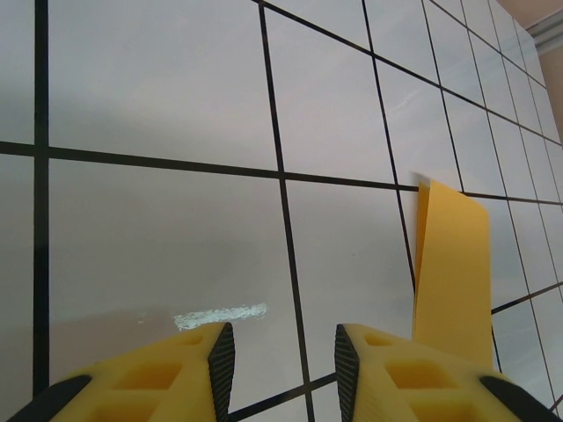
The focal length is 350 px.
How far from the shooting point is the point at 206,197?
0.477 ft

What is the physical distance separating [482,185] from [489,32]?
0.821 ft

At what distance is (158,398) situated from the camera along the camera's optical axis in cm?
5.9

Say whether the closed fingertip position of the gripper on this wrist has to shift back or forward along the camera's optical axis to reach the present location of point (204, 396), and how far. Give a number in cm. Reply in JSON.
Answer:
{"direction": "back", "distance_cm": 2.4}

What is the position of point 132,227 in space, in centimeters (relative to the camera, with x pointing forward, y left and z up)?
(12.5, 5.3, -0.5)

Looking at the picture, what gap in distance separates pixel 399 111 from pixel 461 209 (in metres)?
0.097

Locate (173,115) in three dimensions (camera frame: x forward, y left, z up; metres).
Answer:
(0.144, 0.044, 0.040)

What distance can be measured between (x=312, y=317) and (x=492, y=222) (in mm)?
243

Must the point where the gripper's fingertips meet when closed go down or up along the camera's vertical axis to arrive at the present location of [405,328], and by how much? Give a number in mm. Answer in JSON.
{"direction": "down", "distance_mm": 36}

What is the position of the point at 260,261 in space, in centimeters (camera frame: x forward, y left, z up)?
(15.6, 0.9, -2.2)

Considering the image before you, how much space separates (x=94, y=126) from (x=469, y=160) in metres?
0.310

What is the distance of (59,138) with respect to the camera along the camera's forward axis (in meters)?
0.116

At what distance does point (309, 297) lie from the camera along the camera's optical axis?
0.552 feet

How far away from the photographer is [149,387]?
74mm

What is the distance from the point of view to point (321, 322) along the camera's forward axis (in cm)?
17.0

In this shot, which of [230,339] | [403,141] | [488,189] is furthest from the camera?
[488,189]

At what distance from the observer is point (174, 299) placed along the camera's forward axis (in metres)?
0.129

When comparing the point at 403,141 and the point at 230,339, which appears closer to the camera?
the point at 230,339

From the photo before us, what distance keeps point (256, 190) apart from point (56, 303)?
8.9 cm

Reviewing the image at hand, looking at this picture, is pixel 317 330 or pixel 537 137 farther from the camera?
pixel 537 137

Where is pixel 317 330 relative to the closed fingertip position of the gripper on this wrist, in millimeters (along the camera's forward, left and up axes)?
(74, -17, -22)

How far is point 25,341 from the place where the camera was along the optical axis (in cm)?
10.0

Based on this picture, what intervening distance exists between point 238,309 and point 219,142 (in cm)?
7.3

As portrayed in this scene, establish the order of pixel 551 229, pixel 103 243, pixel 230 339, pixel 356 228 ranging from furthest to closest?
pixel 551 229
pixel 356 228
pixel 103 243
pixel 230 339

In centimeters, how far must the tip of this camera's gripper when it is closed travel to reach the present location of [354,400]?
2.3

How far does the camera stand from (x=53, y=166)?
11.3 cm

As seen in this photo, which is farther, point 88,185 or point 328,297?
point 328,297
